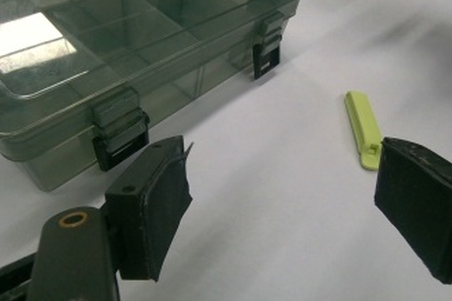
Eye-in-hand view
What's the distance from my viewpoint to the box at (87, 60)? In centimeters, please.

13.2 centimeters

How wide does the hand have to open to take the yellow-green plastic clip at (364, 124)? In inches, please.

0.7 inches

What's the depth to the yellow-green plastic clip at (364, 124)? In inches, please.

8.0 inches

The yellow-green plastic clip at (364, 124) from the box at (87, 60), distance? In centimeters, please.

16.6 centimeters

